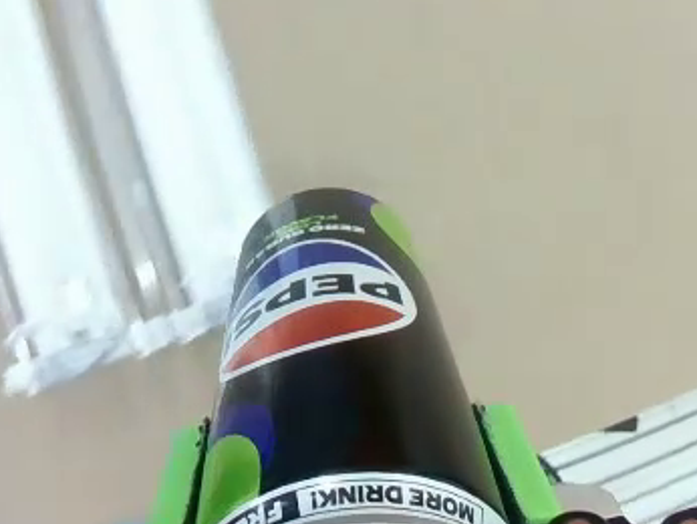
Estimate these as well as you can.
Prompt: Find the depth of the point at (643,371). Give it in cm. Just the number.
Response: 49.4

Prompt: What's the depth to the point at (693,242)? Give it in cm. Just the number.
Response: 49.1

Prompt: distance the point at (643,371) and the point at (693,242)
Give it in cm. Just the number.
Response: 10.1

